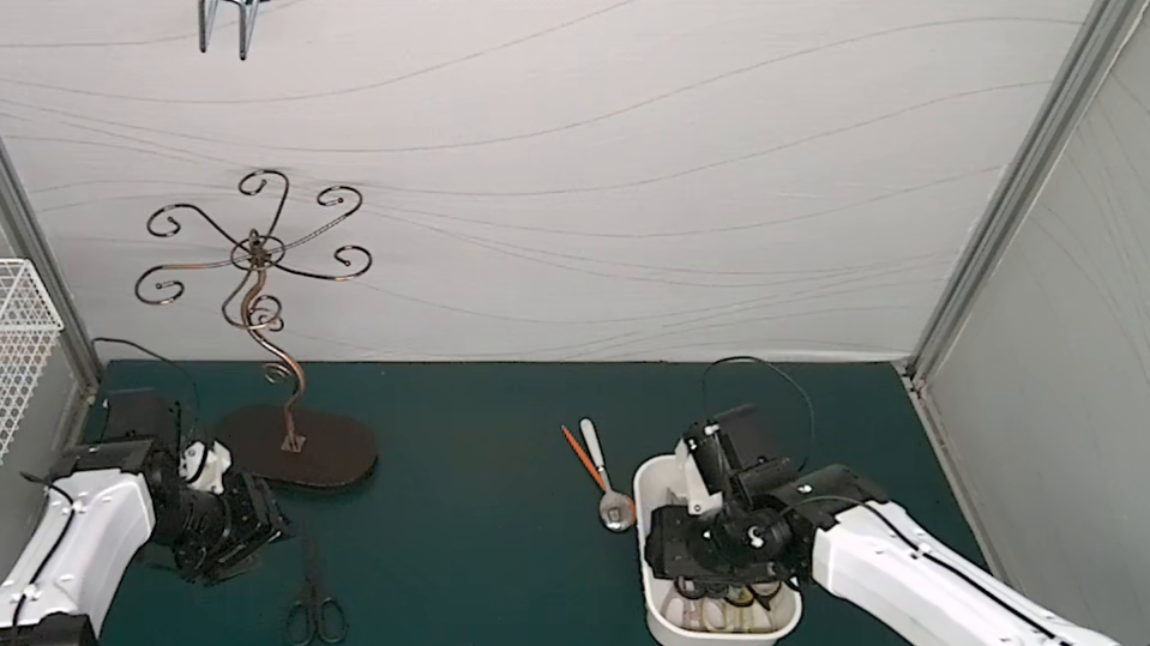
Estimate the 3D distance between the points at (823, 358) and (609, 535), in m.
0.471
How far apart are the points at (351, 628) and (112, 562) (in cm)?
43.1
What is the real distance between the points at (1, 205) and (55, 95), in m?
0.154
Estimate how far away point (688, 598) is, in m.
0.988
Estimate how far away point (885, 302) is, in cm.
119.4
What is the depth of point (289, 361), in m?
1.014
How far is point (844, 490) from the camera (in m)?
0.628
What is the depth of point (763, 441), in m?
0.696
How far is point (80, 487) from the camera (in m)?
0.627
